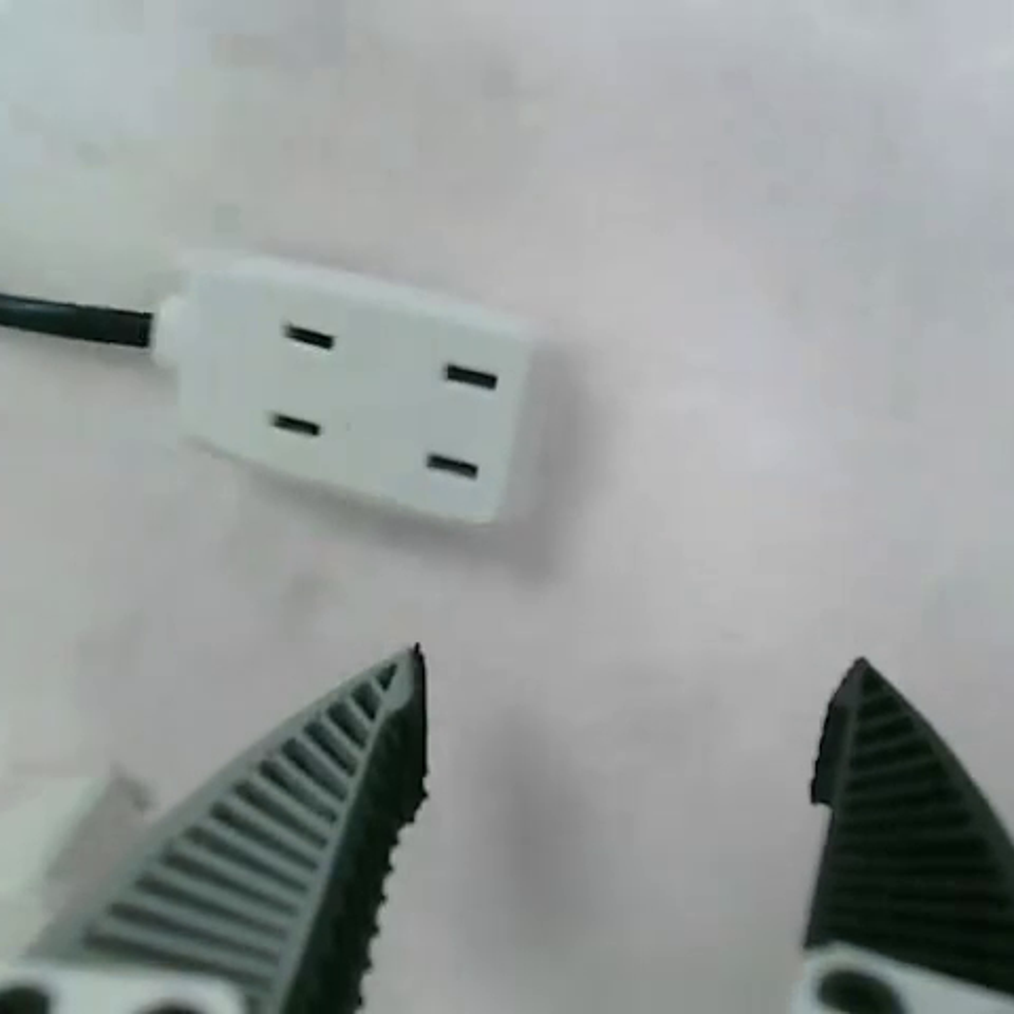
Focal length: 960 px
[request] Would you say the socket near x=360, y=389 is wider than 6 centimetres?
Options: No | Yes
[reply] No
[request] wondering how long the socket near x=360, y=389 is
Options: 1.9 centimetres | 3.1 centimetres | 5.0 centimetres | 8.1 centimetres
[reply] 5.0 centimetres
[request] What's the distance from my viewpoint to the socket near x=360, y=389?
Options: 53.0 centimetres | 20.4 centimetres | 32.9 centimetres | 12.7 centimetres
[reply] 12.7 centimetres
[request] what is distance of the table near x=905, y=254 to the camera
Options: 16.7 centimetres | 32.9 centimetres | 23.4 centimetres | 11.8 centimetres
[reply] 11.8 centimetres
